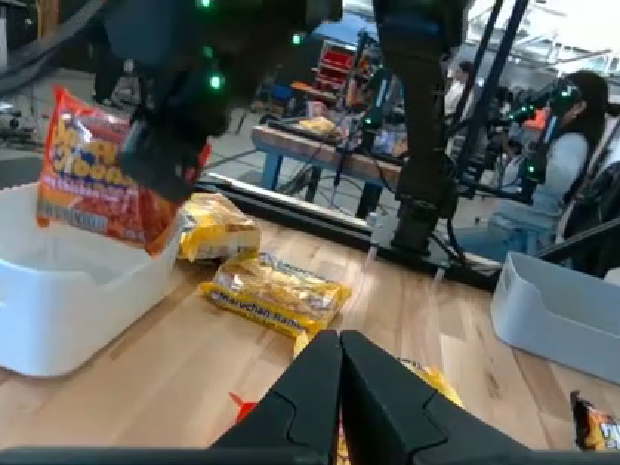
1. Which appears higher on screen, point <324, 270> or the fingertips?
Point <324, 270>
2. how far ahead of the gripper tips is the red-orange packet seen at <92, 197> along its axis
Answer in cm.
About 28.7 cm
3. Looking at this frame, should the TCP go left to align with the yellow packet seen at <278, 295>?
Yes
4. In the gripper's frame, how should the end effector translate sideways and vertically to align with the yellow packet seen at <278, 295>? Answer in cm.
3.3 cm left and 13.5 cm down
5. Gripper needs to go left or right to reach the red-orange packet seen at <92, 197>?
Left
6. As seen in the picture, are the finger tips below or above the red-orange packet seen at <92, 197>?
Below
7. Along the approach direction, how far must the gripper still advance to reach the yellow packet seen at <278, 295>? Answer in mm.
About 353 mm
